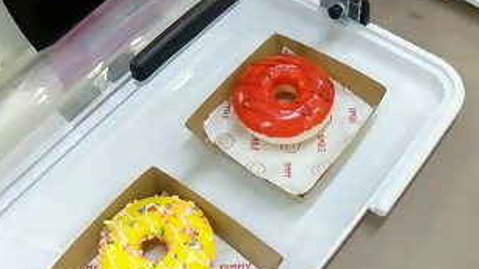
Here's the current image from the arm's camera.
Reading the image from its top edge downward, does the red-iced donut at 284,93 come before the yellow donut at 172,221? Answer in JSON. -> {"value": "yes"}
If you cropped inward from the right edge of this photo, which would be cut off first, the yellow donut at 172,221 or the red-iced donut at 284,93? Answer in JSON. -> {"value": "the red-iced donut"}
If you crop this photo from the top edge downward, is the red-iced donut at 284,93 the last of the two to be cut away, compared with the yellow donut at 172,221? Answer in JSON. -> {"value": "no"}
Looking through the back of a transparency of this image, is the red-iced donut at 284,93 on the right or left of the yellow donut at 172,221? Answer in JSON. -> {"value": "left"}
